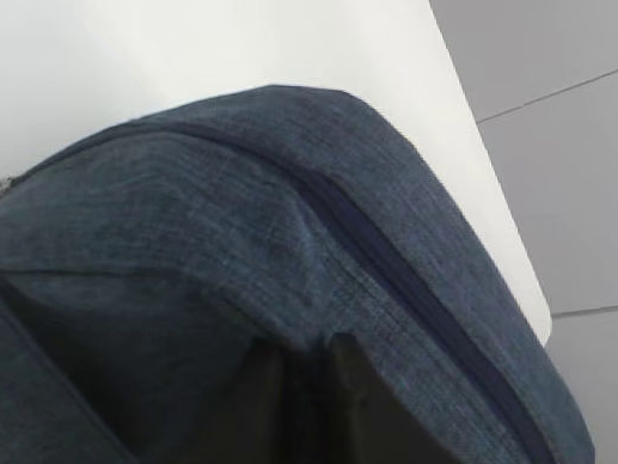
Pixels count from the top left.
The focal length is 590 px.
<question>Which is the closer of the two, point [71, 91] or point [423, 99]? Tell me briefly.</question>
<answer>Point [71, 91] sits closer.</answer>
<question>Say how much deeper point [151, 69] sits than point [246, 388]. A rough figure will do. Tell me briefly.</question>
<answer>Roughly 238 mm.</answer>
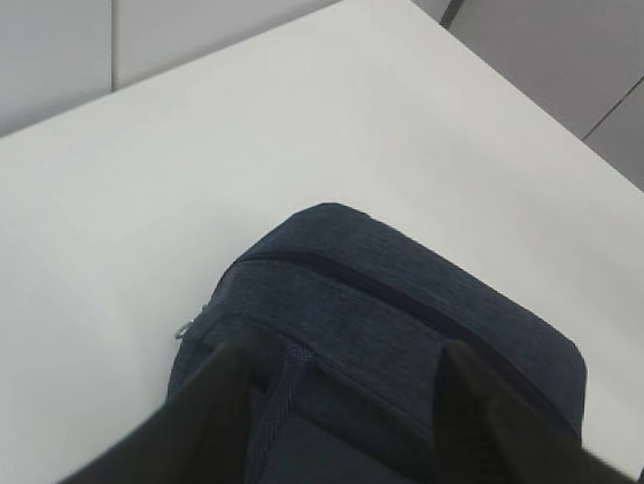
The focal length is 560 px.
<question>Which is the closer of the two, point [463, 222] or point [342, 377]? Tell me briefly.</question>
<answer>Point [342, 377] sits closer.</answer>
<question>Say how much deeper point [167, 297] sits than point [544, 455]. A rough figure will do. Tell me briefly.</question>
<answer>Roughly 383 mm.</answer>
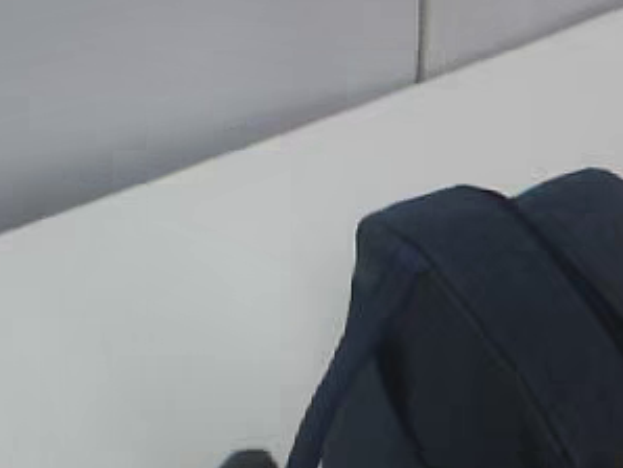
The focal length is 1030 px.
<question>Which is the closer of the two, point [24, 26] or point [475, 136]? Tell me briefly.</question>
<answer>Point [24, 26] sits closer.</answer>
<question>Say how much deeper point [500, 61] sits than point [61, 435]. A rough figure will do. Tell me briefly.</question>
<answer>Roughly 169 mm.</answer>
